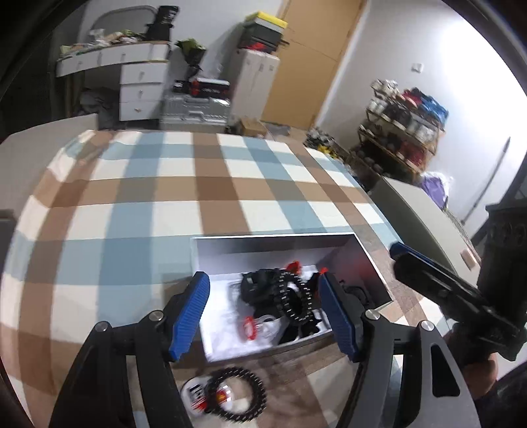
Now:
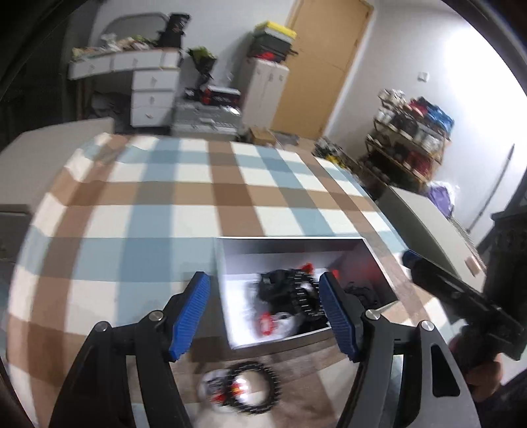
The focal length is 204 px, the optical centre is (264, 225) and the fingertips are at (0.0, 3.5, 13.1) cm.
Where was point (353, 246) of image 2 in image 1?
[344, 241]
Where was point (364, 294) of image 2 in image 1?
[356, 293]
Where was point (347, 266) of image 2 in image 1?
[338, 263]
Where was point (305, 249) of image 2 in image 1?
[293, 246]
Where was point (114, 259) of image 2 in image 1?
[95, 261]
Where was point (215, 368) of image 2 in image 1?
[197, 375]
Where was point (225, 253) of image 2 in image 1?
[201, 252]
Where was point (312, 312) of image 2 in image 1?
[296, 317]
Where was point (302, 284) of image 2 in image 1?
[288, 285]
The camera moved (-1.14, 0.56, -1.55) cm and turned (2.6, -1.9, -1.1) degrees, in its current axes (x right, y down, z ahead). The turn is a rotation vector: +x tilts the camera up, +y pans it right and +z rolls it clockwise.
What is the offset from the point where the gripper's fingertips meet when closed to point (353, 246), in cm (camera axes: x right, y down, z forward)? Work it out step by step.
In image 1: (344, 241)
Lens distortion: small
With the camera's turn undone = (344, 241) rotated by (-2.6, 1.9, 1.1) degrees = (352, 252)
Parallax in y = 252 - 246 = 6 px, too small to triangulate
Depth by eye ≈ 24.5 cm
Right of the camera ≈ 11.6 cm
Down from the camera ≈ 2.7 cm
From the fingertips = (right, down, depth) - fingertips = (11.6, 2.7, 24.5) - (0.0, 3.5, 13.1) = (11.6, -0.8, 11.4) cm
If I closed now, would that point be between the fingertips? no
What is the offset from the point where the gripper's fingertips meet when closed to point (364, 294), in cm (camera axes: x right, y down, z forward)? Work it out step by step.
In image 1: (356, 293)
Lens distortion: too large to triangulate
Depth by eye ≈ 19.9 cm
Right of the camera ≈ 11.3 cm
Down from the camera ≈ 7.7 cm
From the fingertips = (right, down, depth) - fingertips = (11.3, 7.7, 19.9) - (0.0, 3.5, 13.1) = (11.3, 4.2, 6.8) cm
If I closed now, would that point be between the fingertips? no
